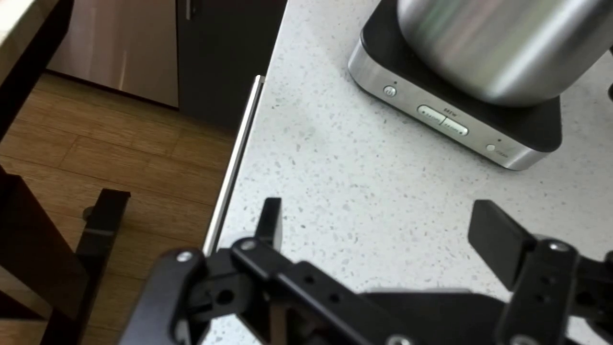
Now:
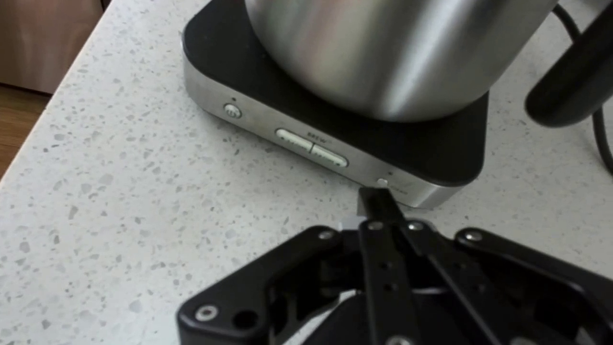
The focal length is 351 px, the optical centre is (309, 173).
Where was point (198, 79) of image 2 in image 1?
[372, 67]
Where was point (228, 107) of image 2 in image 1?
[387, 88]
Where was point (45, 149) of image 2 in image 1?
[272, 107]
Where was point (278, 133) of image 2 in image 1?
[421, 108]
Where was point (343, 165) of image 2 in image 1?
[464, 133]
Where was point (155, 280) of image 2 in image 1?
[354, 193]
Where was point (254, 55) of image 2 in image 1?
[406, 54]
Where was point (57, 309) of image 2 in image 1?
[304, 202]
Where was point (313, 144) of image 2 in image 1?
[445, 117]
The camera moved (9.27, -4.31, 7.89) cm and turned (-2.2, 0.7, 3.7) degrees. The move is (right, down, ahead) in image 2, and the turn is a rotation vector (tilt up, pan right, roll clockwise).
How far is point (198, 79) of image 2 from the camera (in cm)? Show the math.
In image 1: (372, 67)
Lens distortion: small
With the camera's turn undone = (372, 67) rotated by (2.2, -0.7, -3.7) degrees = (361, 49)
Shift in x = 361 − 198 = 163 px
Pixels from centre = 361 − 309 = 52 px
Depth = (focal length × move right − pixels from centre × move ahead) / shift = (351 × 9.27 − 52 × 7.89) / 163 = (3253.77 − 410.28) / 163 = 2843.49 / 163 = 17.4 cm
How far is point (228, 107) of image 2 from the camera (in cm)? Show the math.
In image 1: (387, 88)
Lens distortion: small
With the camera's turn undone = (387, 88) rotated by (2.2, -0.7, -3.7) degrees = (377, 69)
Shift in x = 377 − 228 = 149 px
Pixels from centre = 377 − 309 = 68 px
Depth = (focal length × move right − pixels from centre × move ahead) / shift = (351 × 9.27 − 68 × 7.89) / 149 = (3253.77 − 536.52) / 149 = 2717.25 / 149 = 18.2 cm
